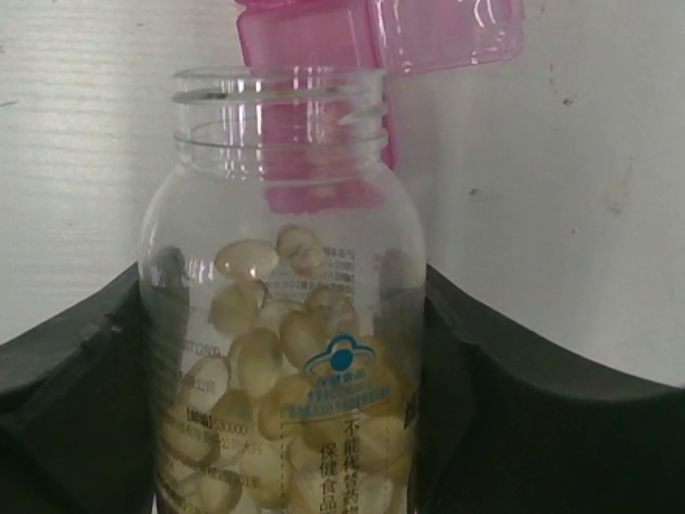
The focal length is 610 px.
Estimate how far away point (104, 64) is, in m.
0.20
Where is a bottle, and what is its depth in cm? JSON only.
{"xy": [283, 260], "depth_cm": 8.8}
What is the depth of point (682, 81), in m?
0.20
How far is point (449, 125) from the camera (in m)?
0.20
